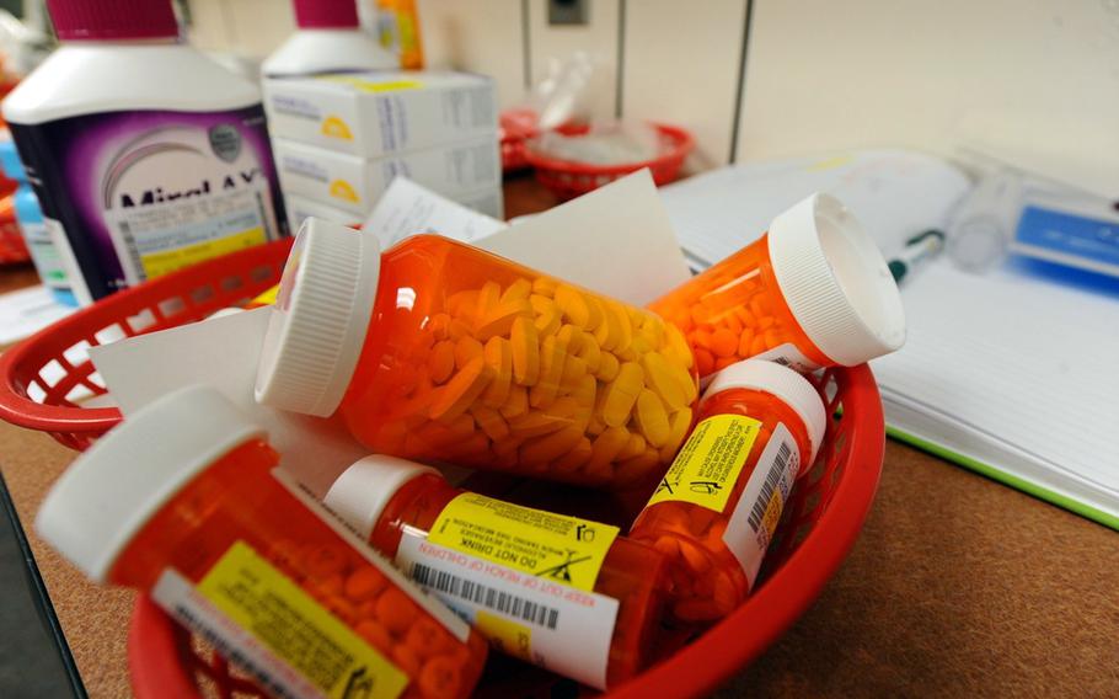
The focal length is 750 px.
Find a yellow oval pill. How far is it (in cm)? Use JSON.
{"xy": [499, 372], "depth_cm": 19.1}
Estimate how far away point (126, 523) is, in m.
0.13
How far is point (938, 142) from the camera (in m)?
0.40
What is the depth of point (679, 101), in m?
0.51
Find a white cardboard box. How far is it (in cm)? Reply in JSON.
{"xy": [380, 110], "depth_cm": 34.2}
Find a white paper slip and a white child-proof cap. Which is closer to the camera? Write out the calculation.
White paper slip: at (230, 377), depth ≈ 20.7 cm
White child-proof cap: at (138, 474), depth ≈ 13.4 cm
Comparison: 13.4 < 20.7
Answer: white child-proof cap
